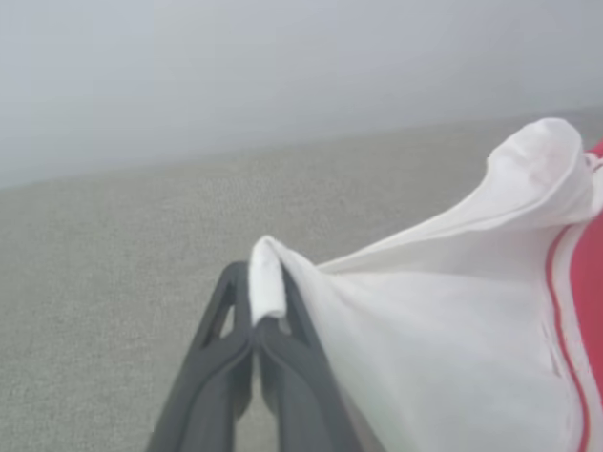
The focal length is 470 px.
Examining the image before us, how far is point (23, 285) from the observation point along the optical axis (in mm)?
333

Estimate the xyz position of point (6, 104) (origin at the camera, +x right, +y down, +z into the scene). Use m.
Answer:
(-0.377, -0.156, 0.575)

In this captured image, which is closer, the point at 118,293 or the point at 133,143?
the point at 118,293

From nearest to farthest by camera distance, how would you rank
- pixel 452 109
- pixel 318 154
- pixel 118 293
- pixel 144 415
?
pixel 144 415, pixel 118 293, pixel 318 154, pixel 452 109

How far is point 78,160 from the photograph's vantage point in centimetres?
64.4

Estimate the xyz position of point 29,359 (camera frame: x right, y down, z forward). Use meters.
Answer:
(-0.173, 0.084, 0.282)

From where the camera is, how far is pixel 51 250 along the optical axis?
363mm

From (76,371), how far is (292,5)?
0.487m

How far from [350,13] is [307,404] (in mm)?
613

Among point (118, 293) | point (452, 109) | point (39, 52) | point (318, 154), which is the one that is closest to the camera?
point (118, 293)

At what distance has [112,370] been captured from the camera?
0.274m

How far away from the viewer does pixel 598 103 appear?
78.5 centimetres

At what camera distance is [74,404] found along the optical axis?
0.258m

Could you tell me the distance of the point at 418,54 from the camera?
2.159 ft

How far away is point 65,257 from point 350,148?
28.3 cm

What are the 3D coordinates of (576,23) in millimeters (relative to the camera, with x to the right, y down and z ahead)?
(390, -288, 684)

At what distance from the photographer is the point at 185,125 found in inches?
25.41

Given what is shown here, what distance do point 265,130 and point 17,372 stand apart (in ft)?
1.578

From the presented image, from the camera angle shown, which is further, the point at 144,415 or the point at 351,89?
the point at 351,89

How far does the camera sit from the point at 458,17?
2.091 ft

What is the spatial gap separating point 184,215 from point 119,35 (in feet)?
0.988

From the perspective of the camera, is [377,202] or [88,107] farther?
[88,107]

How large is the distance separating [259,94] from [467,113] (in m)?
0.325
